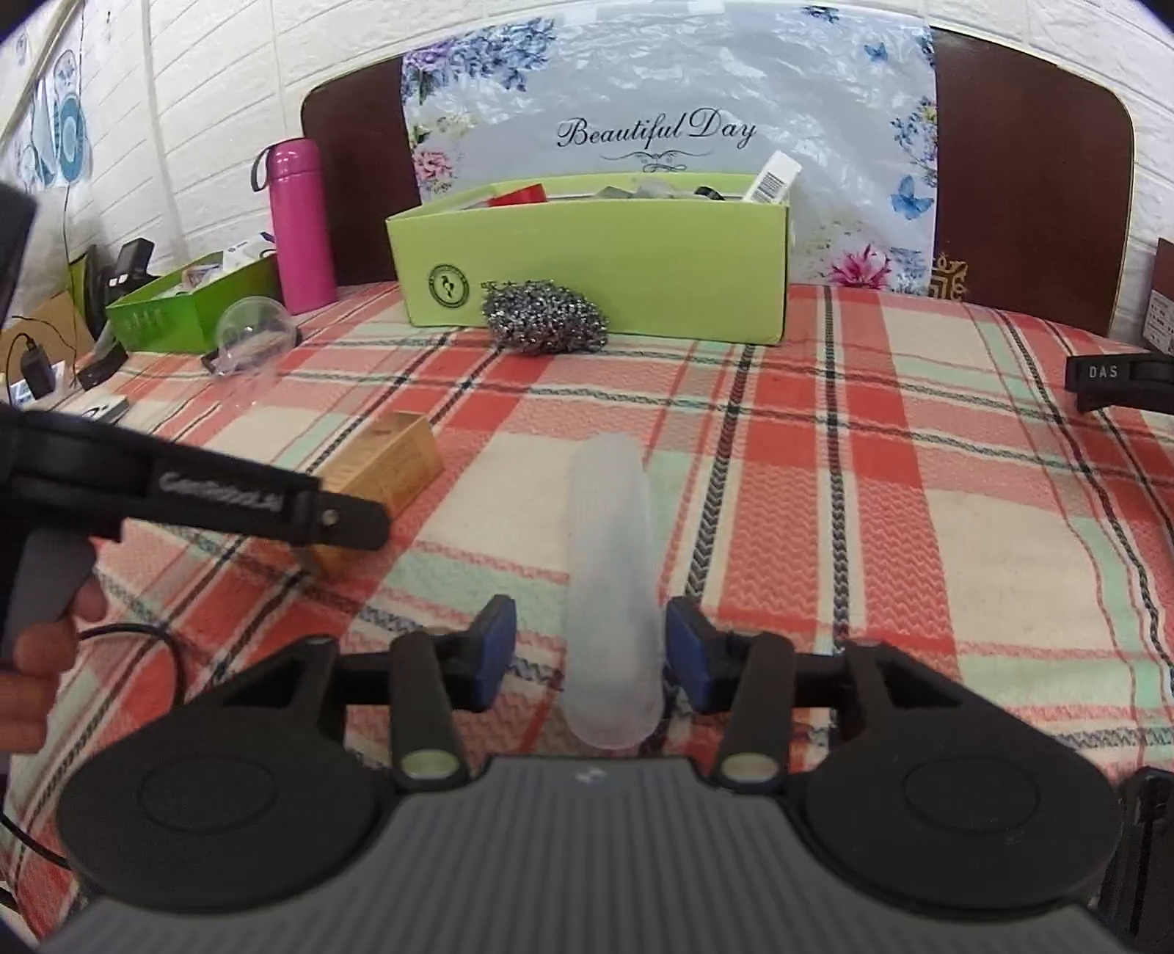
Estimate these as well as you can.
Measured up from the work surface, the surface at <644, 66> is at 7.2 in.
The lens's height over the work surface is 5.7 in.
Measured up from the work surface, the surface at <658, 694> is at 0.7 in.
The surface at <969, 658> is 0.0 in above the work surface.
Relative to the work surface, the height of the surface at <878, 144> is 4.9 in.
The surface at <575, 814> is 3.4 in above the work surface.
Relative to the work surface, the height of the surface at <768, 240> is 2.7 in.
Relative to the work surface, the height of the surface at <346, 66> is 10.1 in.
